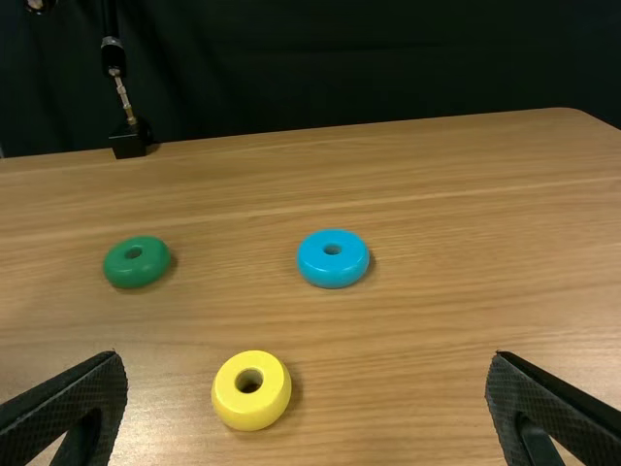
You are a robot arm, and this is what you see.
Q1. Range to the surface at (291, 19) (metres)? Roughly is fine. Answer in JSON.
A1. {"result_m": 0.61}

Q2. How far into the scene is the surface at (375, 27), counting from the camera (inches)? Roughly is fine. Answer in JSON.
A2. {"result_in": 24}

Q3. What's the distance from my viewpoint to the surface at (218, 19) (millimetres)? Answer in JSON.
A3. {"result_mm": 616}

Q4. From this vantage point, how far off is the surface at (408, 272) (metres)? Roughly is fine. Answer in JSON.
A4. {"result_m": 0.33}

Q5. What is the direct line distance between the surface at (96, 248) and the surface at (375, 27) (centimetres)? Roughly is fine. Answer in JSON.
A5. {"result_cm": 54}

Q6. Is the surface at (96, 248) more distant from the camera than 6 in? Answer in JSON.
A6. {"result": true}

